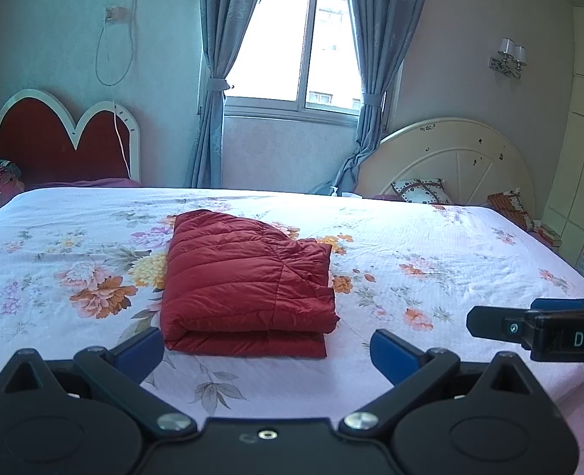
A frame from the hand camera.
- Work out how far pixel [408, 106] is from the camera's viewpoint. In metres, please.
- 1.846 metres
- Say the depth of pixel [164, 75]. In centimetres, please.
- 148.1 centimetres
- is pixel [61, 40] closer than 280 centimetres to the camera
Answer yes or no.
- yes
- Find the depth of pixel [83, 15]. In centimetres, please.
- 117.9 centimetres
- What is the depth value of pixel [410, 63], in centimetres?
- 170.3 centimetres
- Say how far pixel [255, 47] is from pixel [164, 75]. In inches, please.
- 21.0 inches
